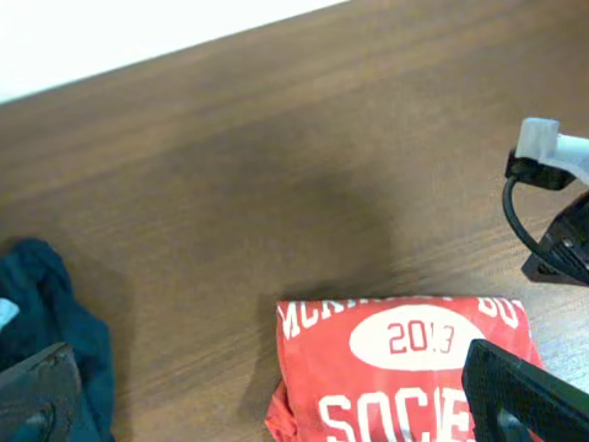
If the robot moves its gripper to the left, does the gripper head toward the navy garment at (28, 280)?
yes
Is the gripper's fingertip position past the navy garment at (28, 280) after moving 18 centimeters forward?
no
